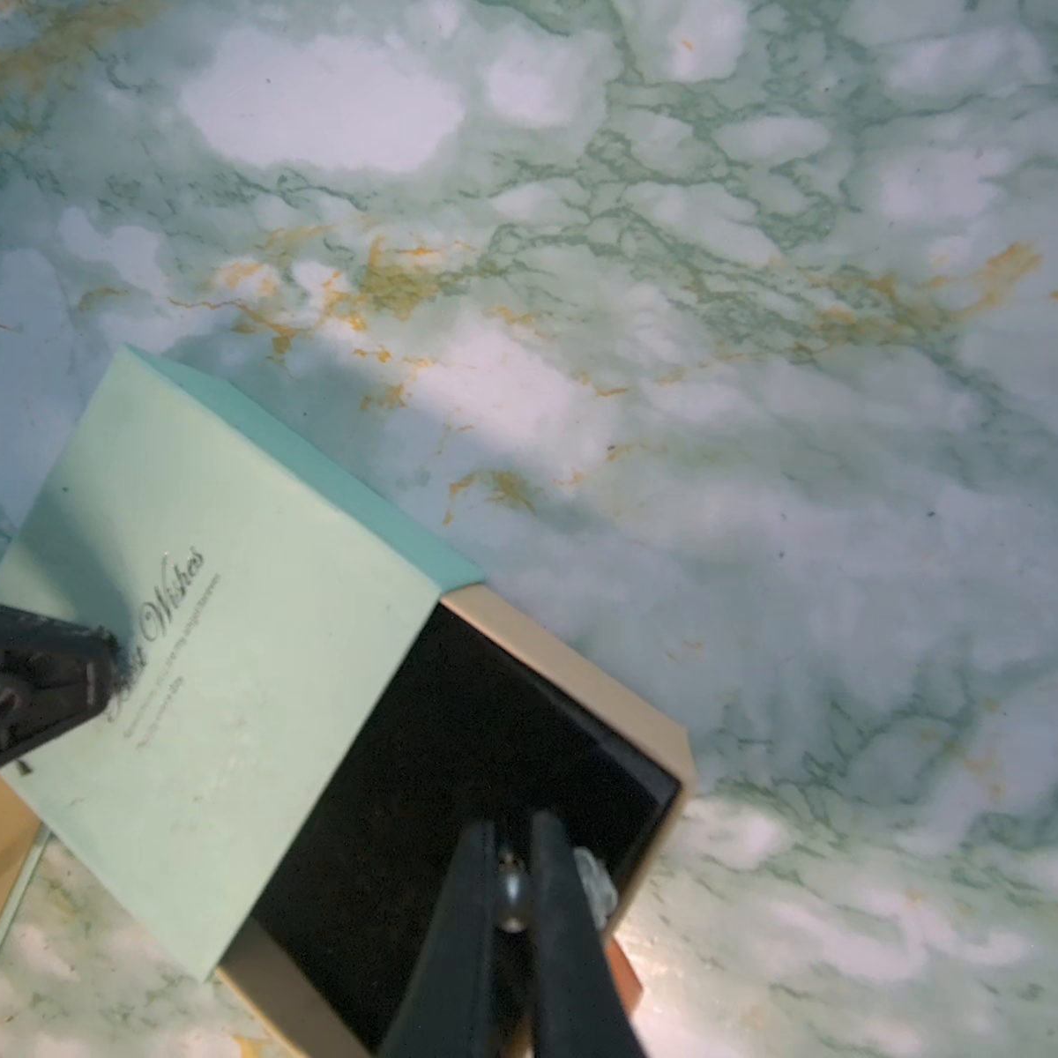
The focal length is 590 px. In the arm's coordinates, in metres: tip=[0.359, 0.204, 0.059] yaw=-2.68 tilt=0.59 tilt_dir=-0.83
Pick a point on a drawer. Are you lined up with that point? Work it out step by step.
Drawer: pixel (435, 779)
Going straight down, the gripper lands at: (527, 767)
Offset right in the image ≈ -0.014 m
Offset up in the image ≈ 0.006 m (measured in the arm's xy plane; from this camera angle, the point appears below the landing spot)
Image right, in the arm's axes = (cos(yaw), sin(yaw)) = (cos(-2.68), sin(-2.68)) = (-0.895, -0.445)
Image up, in the arm's axes = (-sin(yaw), cos(yaw)) = (0.445, -0.895)
Move = offset right × image right + offset up × image up = -0.014 × (-0.895, -0.445) + 0.006 × (0.445, -0.895) = (0.015, 0.001) m
Target = tip + move = (0.359, 0.204) + (0.015, 0.001) = (0.374, 0.205) m
Length of the move = √(0.015² + 0.001²) = 0.015 m
Lined up (within 0.02 m)? 0.015 < 0.02, so yes
